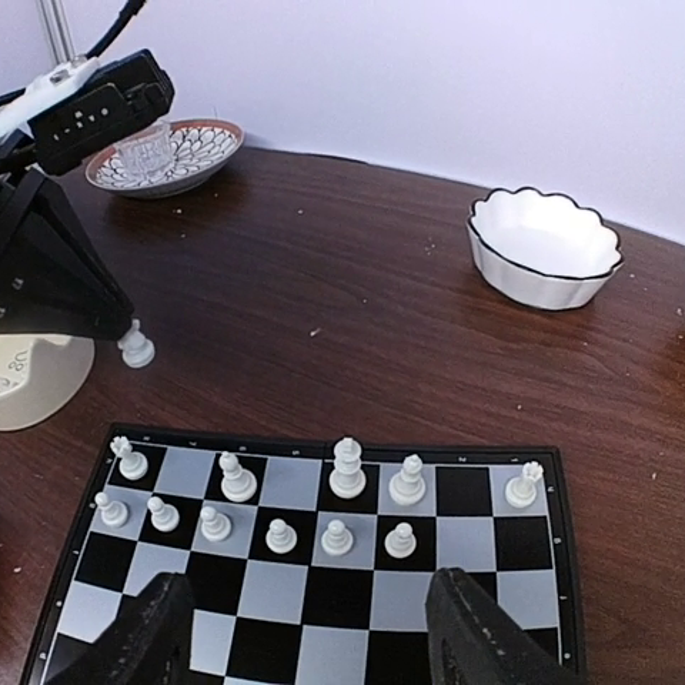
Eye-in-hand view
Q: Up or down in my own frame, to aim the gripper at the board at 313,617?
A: down
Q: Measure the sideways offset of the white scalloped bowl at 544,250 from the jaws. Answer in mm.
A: right by 220 mm
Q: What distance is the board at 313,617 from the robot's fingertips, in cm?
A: ~14.0 cm
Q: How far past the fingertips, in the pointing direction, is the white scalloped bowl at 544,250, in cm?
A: ~34.2 cm
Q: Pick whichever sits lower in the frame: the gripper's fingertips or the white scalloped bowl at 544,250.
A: the gripper's fingertips
